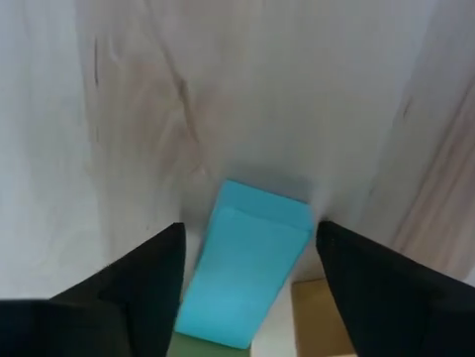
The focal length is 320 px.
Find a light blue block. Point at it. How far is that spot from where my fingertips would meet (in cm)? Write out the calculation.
Where the fingertips would meet: at (253, 238), depth ~ 11.0 cm
Light blue block: at (261, 222), depth ~ 8.2 cm
Forward = object depth - fingertip depth = 8.2 - 11.0 = -2.8 cm
Right of the fingertips ~ 0.0 cm
Down from the fingertips ~ -0.9 cm
Total distance = sqrt(forward**2 + right**2 + down**2) = sqrt((-2.8)**2 + 0.0**2 + (-0.9)**2) = 2.9 cm
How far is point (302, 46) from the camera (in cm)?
6.9
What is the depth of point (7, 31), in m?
0.073
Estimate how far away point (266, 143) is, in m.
0.082
